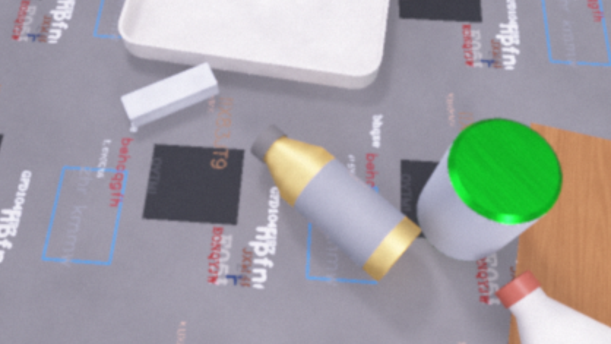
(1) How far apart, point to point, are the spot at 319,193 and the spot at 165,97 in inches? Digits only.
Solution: 6.4
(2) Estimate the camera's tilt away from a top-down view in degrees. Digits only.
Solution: 21
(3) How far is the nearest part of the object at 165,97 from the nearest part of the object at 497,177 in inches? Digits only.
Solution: 7.6
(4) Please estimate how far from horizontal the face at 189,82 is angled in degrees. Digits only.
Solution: 0
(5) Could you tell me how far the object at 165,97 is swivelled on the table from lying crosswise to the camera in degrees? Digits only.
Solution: 26
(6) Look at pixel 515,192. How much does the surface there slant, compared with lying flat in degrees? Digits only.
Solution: 0
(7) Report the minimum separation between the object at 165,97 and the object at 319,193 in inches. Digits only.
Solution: 2.7
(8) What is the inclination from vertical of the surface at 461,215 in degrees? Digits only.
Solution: 0
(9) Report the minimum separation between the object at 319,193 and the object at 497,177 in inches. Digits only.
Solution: 0.3
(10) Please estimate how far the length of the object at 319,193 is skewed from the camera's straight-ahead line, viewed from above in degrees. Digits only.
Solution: 53
